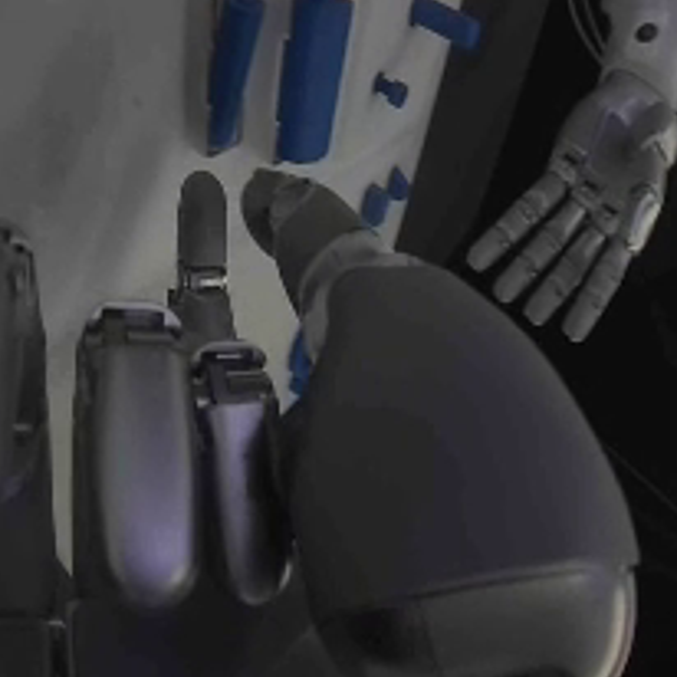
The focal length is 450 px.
Prompt: I'd like the distance from the camera to the point at (x=87, y=221). Roughly is fine. Say it as you would aloud.
Response: fifteen centimetres

Prompt: Is it the point at (x=497, y=47) or the point at (x=126, y=27) that's closer to the camera?
Response: the point at (x=126, y=27)

Prompt: Compute the depth of the point at (x=267, y=57) in camera coordinates. Roughly is fine. Say it as you would aloud.
Response: nineteen centimetres

Prompt: Tell me the distance from the camera to the point at (x=198, y=123). Roughly is fine. Say it as you would aloud.
Response: seventeen centimetres

Prompt: Estimate the distance that separates the point at (x=497, y=47) and the point at (x=244, y=116). Roughly is fine. Say it as you would aloud.
Response: forty-two centimetres

Prompt: How much distance separates the camera from the point at (x=244, y=116)? Roughly is fine. Say it as you would aloud.
Response: nineteen centimetres

Prompt: How far off is the point at (x=192, y=123) from whoever took this picture? Roughly is fine. Say it as you would aloud.
Response: seventeen centimetres

Prompt: If you measured straight from the point at (x=87, y=221) to the point at (x=192, y=123) with a ruler, what would you get? Roughly is fine. Say it as you would aloud.
Response: six centimetres

